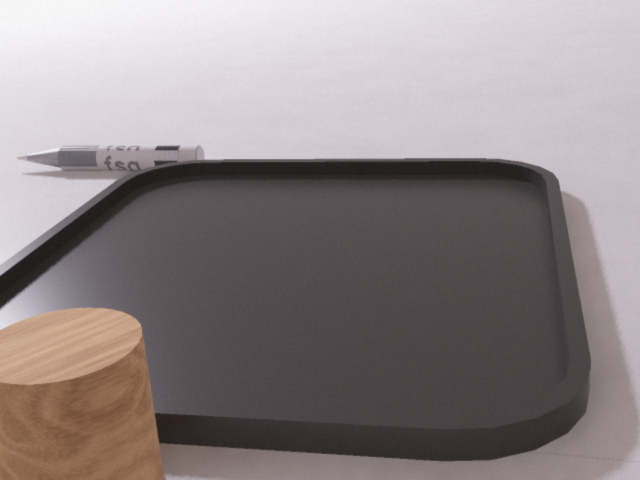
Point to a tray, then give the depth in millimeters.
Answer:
(333,302), 395 millimeters

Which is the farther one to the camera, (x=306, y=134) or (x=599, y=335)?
(x=306, y=134)

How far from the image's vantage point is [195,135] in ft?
2.374

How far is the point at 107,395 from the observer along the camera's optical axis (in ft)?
0.809

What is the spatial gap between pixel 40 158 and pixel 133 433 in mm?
429

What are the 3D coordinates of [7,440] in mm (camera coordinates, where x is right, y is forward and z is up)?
(-88, 248, -56)

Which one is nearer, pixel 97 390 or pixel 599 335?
pixel 97 390

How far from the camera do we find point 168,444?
0.991 feet

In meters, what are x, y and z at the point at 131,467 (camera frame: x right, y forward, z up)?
(-0.055, 0.259, -0.067)

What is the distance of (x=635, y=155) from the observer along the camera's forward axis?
593 millimetres

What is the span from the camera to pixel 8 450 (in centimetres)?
24.9

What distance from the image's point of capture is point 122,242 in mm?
485

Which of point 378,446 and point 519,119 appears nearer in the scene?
point 378,446

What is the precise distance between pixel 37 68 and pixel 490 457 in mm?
973

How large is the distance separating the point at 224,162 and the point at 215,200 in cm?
5.6

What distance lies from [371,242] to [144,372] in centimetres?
21.8

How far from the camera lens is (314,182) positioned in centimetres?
56.9

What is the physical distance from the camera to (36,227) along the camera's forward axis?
52.8 cm
